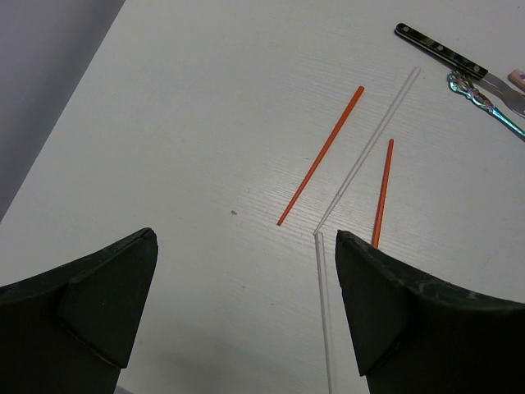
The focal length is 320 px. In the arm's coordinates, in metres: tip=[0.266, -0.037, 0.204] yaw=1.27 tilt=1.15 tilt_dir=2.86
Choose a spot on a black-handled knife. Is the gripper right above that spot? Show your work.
Black-handled knife: pixel (439, 52)
Going straight down, the gripper lands at: (257, 264)
Error right in the image ≈ 0.210 m
Error up in the image ≈ 0.239 m
Image right, in the arm's axes = (cos(yaw), sin(yaw)) = (cos(1.27), sin(1.27)) = (0.296, 0.955)
Image up, in the arm's axes = (-sin(yaw), cos(yaw)) = (-0.955, 0.296)
Move = error right · image right + error up · image up = 0.210 · (0.296, 0.955) + 0.239 · (-0.955, 0.296) = (-0.166, 0.271) m
Target = tip + move = (0.266, -0.037) + (-0.166, 0.271) = (0.100, 0.234) m
Distance to move = √((-0.166)² + 0.271²) = 0.318 m
Lined up (within 0.02 m)? 0.318 ≥ 0.02, so no
